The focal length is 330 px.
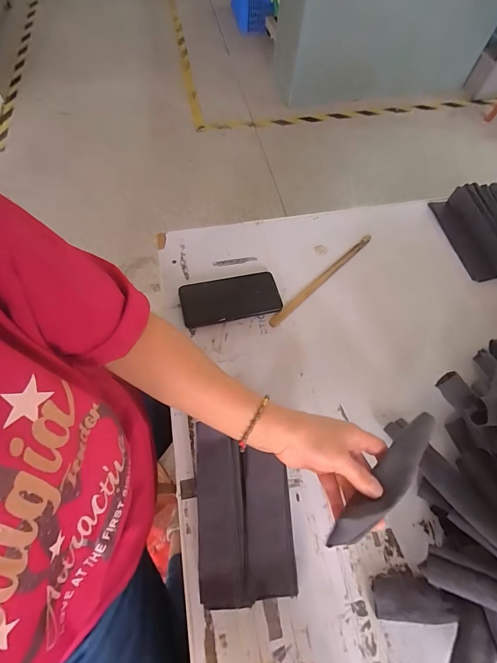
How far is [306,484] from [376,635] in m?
0.158

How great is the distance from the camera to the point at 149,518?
1.362 ft

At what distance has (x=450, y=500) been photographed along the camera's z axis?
0.431 meters

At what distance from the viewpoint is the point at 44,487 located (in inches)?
9.72

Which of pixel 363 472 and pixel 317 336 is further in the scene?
pixel 317 336

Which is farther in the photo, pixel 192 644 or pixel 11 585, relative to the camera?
pixel 192 644

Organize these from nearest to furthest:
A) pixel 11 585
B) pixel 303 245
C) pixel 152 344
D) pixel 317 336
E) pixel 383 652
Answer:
pixel 11 585 < pixel 152 344 < pixel 383 652 < pixel 317 336 < pixel 303 245

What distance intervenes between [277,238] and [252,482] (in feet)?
1.355

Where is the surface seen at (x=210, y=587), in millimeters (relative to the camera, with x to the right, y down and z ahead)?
(-43, 273, 392)

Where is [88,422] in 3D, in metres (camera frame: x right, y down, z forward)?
(-0.139, 0.076, 0.291)

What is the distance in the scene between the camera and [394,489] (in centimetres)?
38.1

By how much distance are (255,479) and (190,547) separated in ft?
0.381

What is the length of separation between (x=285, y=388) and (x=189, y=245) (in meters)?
0.312

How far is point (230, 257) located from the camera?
0.609 meters

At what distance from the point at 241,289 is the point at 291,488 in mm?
303

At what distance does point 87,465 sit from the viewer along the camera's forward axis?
300 mm

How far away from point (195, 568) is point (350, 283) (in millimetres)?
478

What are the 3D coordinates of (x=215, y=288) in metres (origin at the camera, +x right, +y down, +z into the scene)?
(-0.058, -0.077, 0.563)

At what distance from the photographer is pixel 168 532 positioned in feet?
2.860

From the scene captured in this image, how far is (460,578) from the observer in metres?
0.392

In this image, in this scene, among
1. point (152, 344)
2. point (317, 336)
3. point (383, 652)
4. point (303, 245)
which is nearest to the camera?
point (152, 344)

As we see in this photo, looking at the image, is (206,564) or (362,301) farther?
(362,301)

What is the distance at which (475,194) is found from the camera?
664 mm
